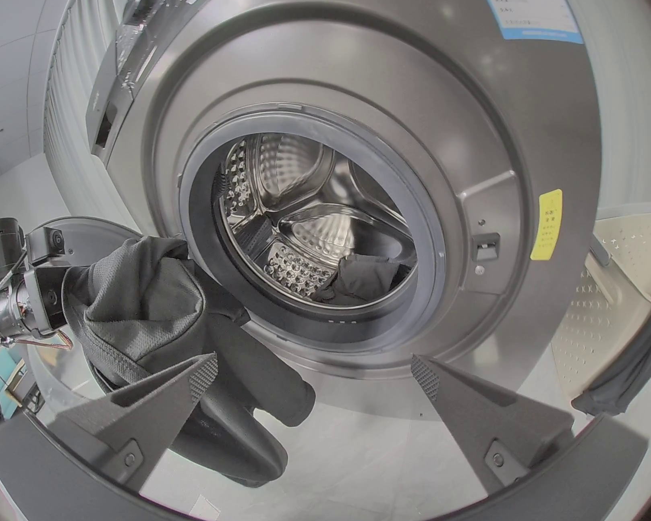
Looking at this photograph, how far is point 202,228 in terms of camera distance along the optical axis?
26.9 centimetres

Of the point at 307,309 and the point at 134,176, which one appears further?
the point at 307,309

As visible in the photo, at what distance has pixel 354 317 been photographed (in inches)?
13.30

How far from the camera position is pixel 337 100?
118 millimetres

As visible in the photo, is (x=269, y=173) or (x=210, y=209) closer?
(x=210, y=209)

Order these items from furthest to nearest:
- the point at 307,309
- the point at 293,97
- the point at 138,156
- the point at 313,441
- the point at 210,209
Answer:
the point at 313,441 → the point at 307,309 → the point at 210,209 → the point at 138,156 → the point at 293,97

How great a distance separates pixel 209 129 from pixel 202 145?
1.9cm

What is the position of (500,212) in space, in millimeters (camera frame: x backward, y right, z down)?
(-122, 124, -33)

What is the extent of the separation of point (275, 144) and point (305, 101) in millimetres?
376

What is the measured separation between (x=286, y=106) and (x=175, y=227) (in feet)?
0.834

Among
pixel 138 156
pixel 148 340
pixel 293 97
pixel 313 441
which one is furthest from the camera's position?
pixel 313 441

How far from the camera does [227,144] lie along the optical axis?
0.165m

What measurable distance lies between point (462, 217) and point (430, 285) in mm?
66

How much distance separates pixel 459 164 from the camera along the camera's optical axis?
0.385ft

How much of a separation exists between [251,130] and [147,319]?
161 mm

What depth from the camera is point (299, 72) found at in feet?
0.364

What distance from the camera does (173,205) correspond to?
9.44 inches

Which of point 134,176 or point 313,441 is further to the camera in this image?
point 313,441

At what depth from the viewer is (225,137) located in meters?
0.150

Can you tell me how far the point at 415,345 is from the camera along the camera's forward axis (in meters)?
0.239

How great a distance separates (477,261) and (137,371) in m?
0.252

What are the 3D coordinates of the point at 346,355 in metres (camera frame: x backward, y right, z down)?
(-0.318, 0.034, 0.151)

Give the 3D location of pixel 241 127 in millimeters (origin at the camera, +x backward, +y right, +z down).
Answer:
(-141, -66, -106)
